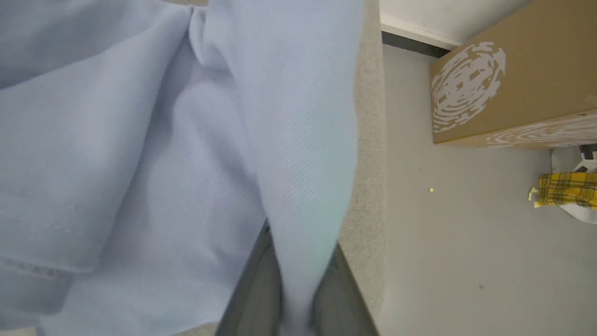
Which is nearer in depth, the point at (x=393, y=310) or the point at (x=555, y=163)?
point at (x=393, y=310)
If I'm looking through this camera, how far away is the point at (x=489, y=137) in centimetres?
56.0
Tell me by how much the point at (x=424, y=255) is farther from the camera than the point at (x=367, y=55). (in centimetres)
41.8
distance from camera to the point at (x=456, y=172) in centimetres?
68.5
What depth would a depth sensor at the camera report for the point at (x=475, y=192) in centimetres?
69.7
